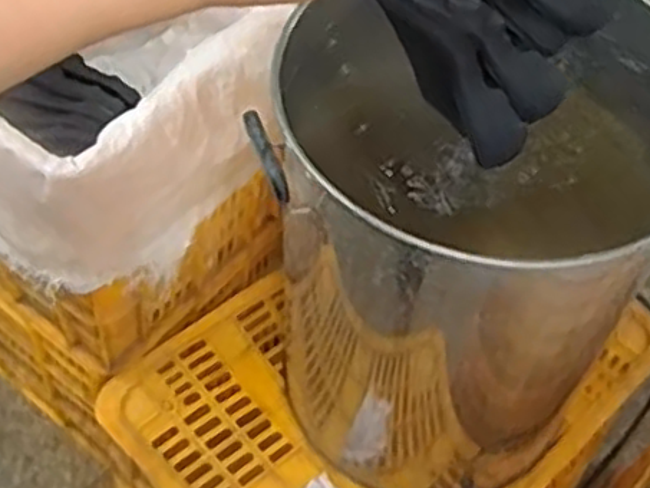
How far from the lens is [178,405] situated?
3.628ft

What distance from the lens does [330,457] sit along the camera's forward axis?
1095 millimetres

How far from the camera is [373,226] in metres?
0.666

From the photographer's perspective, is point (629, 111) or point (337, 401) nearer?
point (629, 111)

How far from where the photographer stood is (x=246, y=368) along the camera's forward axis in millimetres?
1167

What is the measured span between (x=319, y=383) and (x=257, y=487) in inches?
5.53

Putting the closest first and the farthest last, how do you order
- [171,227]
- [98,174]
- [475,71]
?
[475,71] → [98,174] → [171,227]

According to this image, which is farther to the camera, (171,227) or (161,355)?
(161,355)

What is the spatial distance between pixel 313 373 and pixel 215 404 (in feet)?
0.457

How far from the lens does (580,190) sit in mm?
754

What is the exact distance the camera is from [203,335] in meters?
1.174

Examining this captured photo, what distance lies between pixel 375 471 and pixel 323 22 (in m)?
0.551

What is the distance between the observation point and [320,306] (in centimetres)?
103.8

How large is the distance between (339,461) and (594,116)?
20.90 inches

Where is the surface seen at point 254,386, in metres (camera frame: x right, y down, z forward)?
(-0.091, 0.186, 1.155)

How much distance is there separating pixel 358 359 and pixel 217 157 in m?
0.304

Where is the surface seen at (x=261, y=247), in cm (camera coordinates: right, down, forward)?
(-9.1, 0.5, 126.8)

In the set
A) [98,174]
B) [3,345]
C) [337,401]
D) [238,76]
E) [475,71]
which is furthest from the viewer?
[3,345]

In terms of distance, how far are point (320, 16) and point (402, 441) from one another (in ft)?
1.675

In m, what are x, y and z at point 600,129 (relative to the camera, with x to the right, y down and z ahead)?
(0.253, -0.105, 0.801)

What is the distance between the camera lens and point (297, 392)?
1111 millimetres

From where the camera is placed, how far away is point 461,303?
2.429 ft

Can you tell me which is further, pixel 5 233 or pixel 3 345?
pixel 3 345
